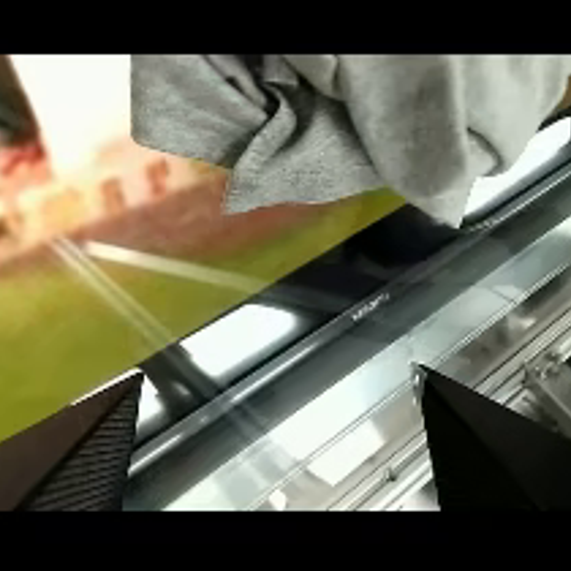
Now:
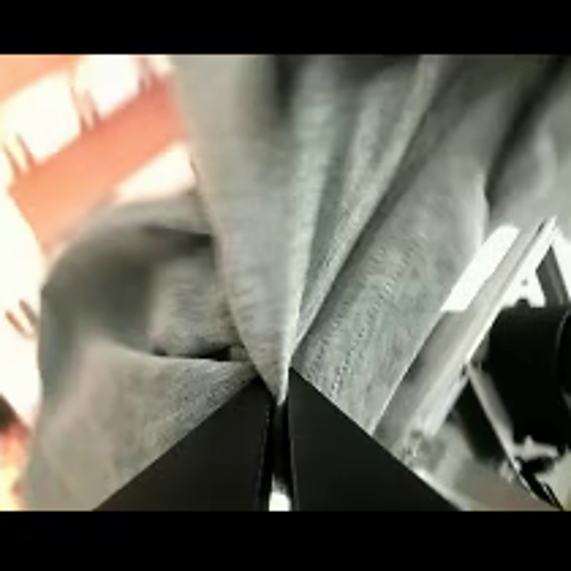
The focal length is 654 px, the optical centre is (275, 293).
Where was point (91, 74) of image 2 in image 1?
out of view
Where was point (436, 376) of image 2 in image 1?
out of view
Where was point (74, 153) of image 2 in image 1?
out of view
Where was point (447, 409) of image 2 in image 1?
out of view
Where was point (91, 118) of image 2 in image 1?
out of view
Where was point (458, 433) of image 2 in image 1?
out of view
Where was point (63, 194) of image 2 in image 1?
out of view
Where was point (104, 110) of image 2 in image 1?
out of view
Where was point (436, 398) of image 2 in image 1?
out of view
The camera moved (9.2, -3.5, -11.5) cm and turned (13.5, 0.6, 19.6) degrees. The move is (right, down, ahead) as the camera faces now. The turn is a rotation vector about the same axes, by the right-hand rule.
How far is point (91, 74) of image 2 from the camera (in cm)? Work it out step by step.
Same point in image 1: out of view, so can't triangulate
Depth ≈ 36.4 cm
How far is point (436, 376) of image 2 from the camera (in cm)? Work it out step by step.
Same point in image 1: out of view, so can't triangulate
Depth ≈ 62.5 cm
